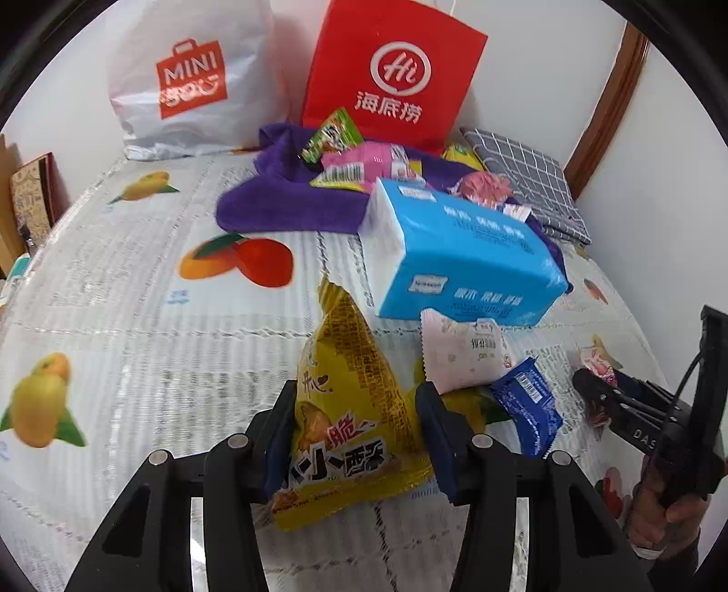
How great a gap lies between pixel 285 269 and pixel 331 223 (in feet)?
0.198

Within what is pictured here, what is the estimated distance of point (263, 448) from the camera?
7.2 centimetres

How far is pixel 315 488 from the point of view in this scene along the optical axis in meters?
0.084

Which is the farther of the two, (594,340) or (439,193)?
(594,340)

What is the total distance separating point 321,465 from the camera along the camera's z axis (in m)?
0.084

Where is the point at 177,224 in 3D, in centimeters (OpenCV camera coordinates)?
(-15.0, -7.6, 18.7)

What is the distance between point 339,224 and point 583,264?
471 millimetres

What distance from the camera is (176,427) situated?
0.334ft

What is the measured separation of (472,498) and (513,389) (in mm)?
105

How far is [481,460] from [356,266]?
163 mm

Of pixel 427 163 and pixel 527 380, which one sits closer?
pixel 527 380

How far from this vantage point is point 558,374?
190 millimetres

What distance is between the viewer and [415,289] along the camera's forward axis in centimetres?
16.0

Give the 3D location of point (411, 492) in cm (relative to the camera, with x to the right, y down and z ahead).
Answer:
(2.4, 8.1, 11.0)

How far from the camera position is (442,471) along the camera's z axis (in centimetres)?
7.3

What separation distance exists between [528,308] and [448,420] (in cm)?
15.6

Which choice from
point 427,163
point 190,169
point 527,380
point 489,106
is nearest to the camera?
point 527,380

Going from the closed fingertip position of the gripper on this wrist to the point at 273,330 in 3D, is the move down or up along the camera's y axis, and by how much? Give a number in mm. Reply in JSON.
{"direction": "up", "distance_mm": 27}

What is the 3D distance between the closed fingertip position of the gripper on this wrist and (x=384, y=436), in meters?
0.044

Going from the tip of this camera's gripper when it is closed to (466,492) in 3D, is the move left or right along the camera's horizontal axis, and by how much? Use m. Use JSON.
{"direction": "right", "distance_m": 0.029}

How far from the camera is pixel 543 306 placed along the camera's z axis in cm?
19.4

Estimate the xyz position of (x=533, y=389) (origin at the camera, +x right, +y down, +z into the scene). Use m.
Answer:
(0.110, 0.046, 0.148)

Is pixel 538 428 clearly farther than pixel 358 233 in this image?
No

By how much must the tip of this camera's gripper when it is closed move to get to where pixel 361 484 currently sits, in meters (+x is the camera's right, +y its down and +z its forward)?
(0.001, 0.026, -0.042)

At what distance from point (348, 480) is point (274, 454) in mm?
30

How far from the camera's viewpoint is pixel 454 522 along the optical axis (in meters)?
0.103

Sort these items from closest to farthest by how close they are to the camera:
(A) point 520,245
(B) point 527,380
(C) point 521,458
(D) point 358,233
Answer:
(C) point 521,458 < (B) point 527,380 < (A) point 520,245 < (D) point 358,233
